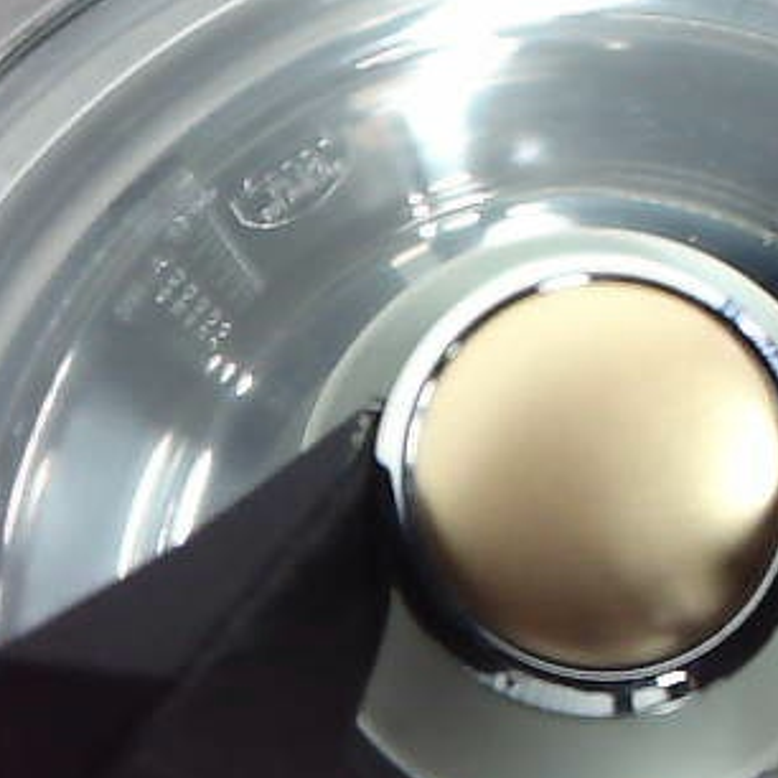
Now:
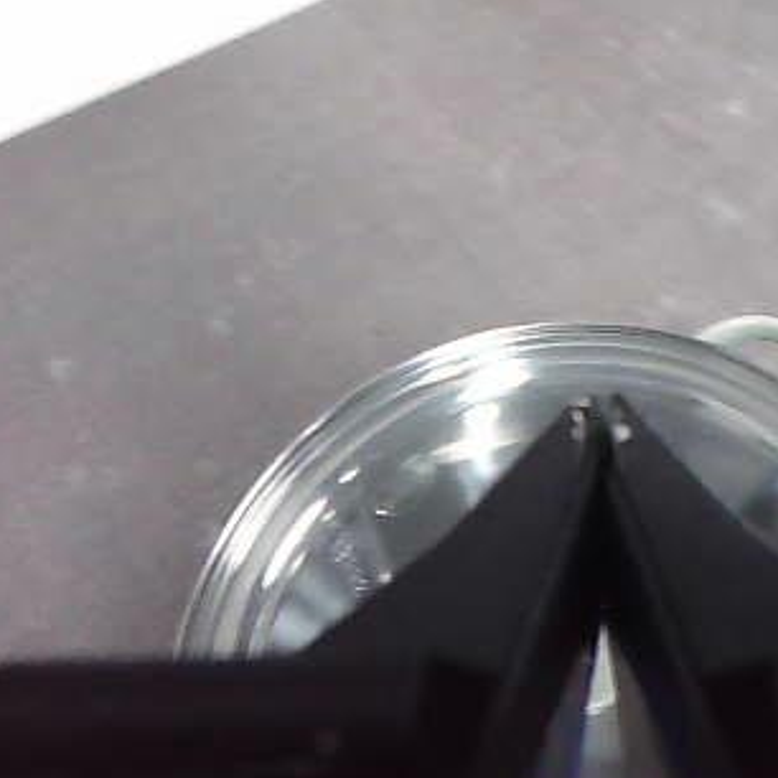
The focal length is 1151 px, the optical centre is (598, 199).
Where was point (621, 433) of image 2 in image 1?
on the gripper
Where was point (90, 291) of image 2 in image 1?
out of view
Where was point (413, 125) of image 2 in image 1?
out of view
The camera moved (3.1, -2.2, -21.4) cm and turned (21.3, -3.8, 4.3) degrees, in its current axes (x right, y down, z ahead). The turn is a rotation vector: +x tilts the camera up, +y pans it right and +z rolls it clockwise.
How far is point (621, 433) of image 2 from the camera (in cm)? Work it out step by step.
In image 1: it moves with the camera, so can't triangulate
Estimated depth ≈ 11.8 cm
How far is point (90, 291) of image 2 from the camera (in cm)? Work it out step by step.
In image 1: out of view, so can't triangulate
Estimated depth ≈ 64.9 cm
